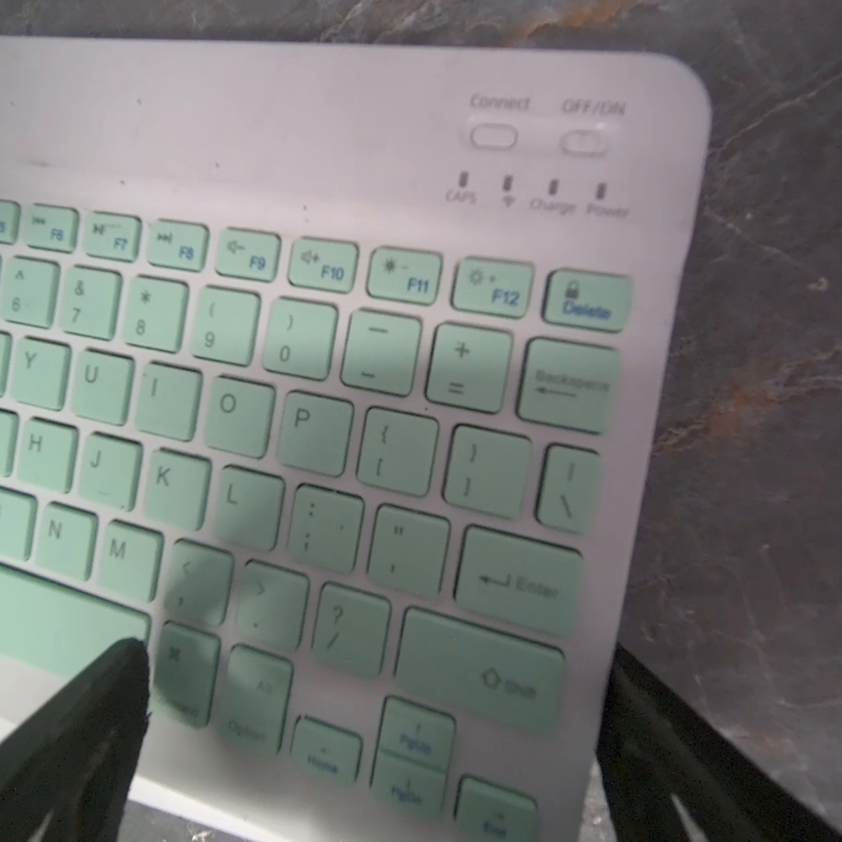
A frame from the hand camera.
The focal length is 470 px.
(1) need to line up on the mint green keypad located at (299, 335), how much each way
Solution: Shift 14 mm to the left and 57 mm up.
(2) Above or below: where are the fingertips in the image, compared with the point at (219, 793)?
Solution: In the image, the fingertips are above the point at (219, 793).
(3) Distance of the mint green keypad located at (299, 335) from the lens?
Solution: About 98 mm.
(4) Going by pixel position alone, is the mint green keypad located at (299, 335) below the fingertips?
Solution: No.
